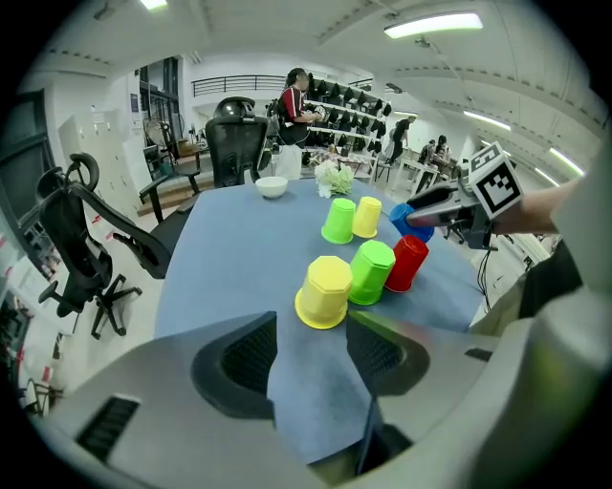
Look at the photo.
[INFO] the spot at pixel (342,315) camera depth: 18.2 cm.
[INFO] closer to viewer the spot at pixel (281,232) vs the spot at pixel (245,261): The spot at pixel (245,261).
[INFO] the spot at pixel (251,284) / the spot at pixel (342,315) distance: 14.4 cm.
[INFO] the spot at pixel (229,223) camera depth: 33.0 cm.
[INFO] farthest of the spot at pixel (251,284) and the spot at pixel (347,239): The spot at pixel (347,239).
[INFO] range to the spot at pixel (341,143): 230.4 cm.
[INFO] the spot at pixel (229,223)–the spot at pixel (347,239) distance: 28.7 cm.
